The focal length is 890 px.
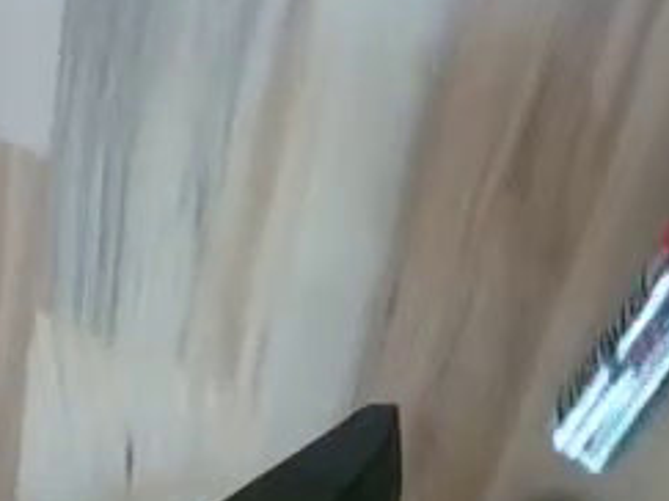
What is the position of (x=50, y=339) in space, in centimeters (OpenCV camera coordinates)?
(-4.9, 1.6, 16.7)

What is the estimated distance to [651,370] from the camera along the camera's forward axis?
0.13 m

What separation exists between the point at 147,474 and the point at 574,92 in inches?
4.14

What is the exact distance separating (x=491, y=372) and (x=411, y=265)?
0.071 ft

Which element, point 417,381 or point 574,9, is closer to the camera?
point 574,9

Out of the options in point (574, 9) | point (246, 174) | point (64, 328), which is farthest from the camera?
point (64, 328)

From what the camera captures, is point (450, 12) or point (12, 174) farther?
point (12, 174)

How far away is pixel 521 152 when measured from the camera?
0.419 ft

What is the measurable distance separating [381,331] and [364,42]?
0.04m

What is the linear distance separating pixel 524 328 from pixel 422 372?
0.063 ft

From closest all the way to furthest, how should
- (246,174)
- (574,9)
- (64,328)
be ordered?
(574,9) → (246,174) → (64,328)

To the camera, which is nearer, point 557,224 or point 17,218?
point 557,224

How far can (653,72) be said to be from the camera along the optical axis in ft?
0.39

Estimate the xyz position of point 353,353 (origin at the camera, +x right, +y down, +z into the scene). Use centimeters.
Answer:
(0.4, 1.7, 14.8)

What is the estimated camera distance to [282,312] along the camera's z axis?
150mm

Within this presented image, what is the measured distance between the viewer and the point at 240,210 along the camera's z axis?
14.6cm

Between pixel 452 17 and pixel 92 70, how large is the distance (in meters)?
0.06

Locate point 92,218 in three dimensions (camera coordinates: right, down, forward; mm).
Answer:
(-39, -5, 156)

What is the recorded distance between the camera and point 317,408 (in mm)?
154

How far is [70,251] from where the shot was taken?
0.16 m

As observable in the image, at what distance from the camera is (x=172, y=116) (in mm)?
145

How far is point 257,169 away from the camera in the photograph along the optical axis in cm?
14.3
